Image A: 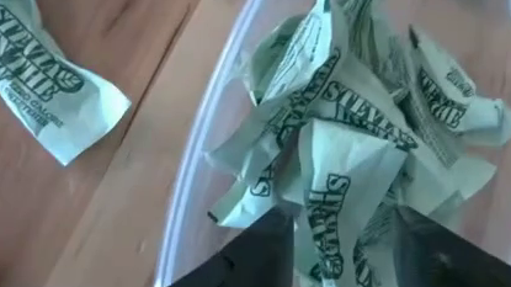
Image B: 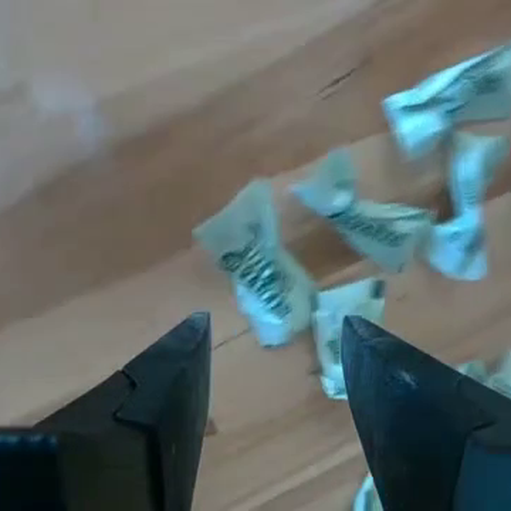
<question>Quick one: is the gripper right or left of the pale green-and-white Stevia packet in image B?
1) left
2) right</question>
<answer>1) left</answer>
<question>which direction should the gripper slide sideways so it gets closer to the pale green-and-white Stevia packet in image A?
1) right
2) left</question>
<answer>2) left</answer>
